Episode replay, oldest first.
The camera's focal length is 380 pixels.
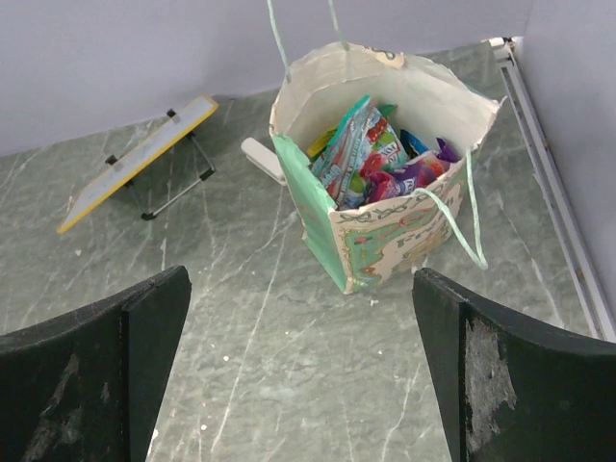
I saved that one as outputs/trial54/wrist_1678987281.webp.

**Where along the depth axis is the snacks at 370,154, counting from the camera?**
44.9cm

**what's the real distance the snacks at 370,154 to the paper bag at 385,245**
12.4cm

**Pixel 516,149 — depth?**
56.6cm

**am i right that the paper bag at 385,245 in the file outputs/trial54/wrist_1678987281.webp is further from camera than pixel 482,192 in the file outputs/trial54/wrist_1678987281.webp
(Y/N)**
N

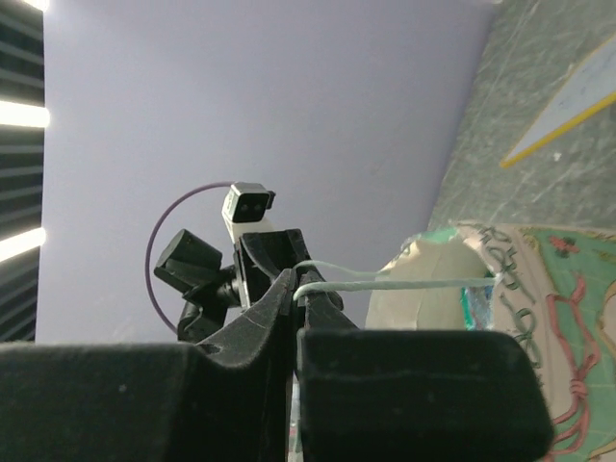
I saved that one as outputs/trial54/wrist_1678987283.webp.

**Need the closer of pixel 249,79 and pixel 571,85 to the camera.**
pixel 571,85

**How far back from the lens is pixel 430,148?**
85.5cm

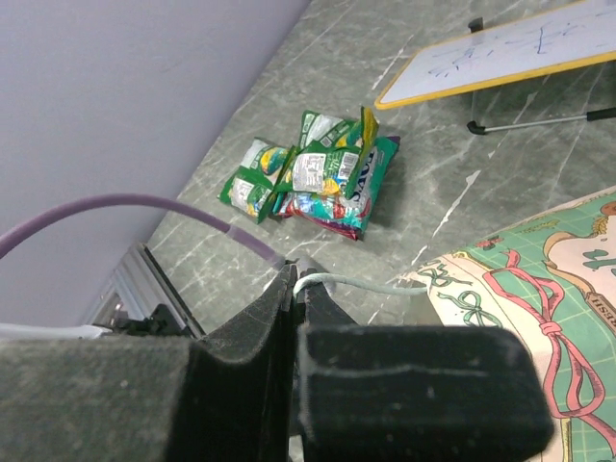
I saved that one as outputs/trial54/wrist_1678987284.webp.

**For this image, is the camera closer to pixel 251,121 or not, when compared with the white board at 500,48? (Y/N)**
N

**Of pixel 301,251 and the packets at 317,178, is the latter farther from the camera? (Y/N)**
N

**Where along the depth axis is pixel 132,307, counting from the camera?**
74.4cm

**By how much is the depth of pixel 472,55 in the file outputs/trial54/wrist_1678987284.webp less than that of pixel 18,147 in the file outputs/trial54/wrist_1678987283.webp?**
236.2cm

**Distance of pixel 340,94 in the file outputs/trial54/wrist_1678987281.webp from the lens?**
44.1cm

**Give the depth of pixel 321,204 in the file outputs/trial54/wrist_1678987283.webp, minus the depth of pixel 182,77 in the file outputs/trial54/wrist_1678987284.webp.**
16.7cm

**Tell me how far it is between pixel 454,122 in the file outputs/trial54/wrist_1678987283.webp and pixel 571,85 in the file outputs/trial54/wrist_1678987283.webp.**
43.6cm

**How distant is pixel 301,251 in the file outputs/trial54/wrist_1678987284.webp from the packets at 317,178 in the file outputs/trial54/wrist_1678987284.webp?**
13.4cm

